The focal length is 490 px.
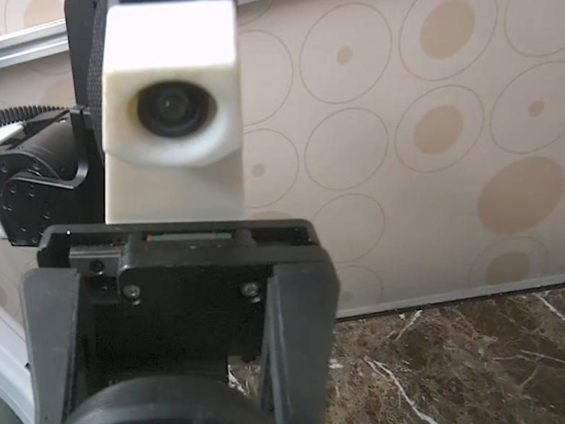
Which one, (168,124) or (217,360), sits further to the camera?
(217,360)

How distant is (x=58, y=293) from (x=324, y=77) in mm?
552

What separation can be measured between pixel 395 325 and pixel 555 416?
19.0cm

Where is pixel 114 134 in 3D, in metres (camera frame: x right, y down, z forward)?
(-0.043, -0.019, 0.121)

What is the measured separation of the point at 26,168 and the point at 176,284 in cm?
15.4

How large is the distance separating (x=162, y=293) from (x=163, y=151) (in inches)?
2.03

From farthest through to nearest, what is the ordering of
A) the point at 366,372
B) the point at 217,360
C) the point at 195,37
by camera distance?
the point at 366,372
the point at 217,360
the point at 195,37

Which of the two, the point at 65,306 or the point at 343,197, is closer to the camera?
the point at 65,306

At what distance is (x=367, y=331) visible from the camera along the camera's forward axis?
2.339 ft

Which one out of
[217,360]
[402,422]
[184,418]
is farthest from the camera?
[402,422]

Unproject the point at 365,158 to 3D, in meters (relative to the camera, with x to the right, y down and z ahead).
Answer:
(0.096, -0.061, 0.712)

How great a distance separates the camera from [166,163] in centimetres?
13.0

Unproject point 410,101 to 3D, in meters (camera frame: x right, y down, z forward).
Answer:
(0.141, -0.121, 0.693)

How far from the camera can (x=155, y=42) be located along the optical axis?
11.0 cm

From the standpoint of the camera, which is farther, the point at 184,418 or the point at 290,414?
the point at 290,414

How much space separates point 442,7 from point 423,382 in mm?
398

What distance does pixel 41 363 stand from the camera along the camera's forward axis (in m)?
0.124

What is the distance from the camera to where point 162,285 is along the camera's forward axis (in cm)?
15.9

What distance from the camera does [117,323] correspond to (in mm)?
162

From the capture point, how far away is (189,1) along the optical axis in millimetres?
115

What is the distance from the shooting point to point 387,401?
0.612 m

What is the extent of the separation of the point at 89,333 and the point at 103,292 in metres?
0.015

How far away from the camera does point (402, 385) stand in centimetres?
63.2
